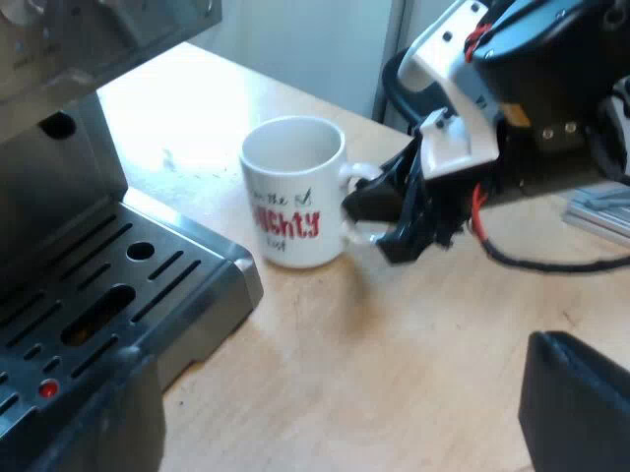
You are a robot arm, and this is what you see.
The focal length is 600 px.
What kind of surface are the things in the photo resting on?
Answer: A light wood-coloured tabletop
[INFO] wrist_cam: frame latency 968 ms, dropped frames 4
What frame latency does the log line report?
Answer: 968 ms
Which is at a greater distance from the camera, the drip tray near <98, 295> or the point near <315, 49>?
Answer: The more distant is the point near <315, 49>.
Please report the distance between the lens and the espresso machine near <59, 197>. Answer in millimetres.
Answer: Looks like 412 mm.
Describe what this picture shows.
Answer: A robot gripper is at the handle of a white mug with red and black lettering, near a metal espresso machine.
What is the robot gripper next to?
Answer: The gripper is next to the handle of the white mug.
